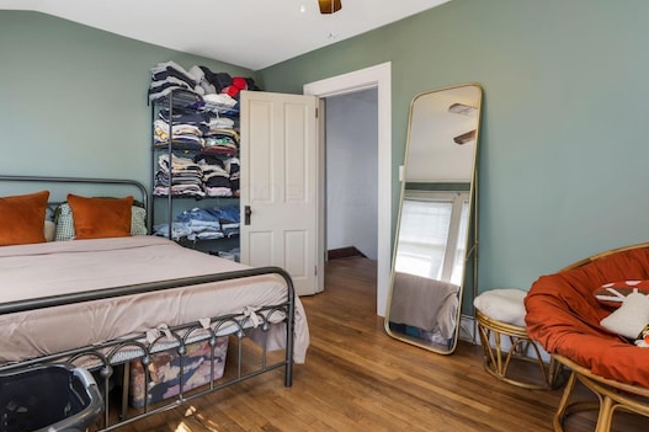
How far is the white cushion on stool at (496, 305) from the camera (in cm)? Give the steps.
Opposite edges: (474, 307), (525, 307)
True size across the line of sight ~ 29.5 cm
Size in the image = 525 - 474 = 51 px
Focal length ~ 390 px
Distance from the camera = focal length * true size / size in the image = 390 * 29.5 / 51 = 225.6 cm
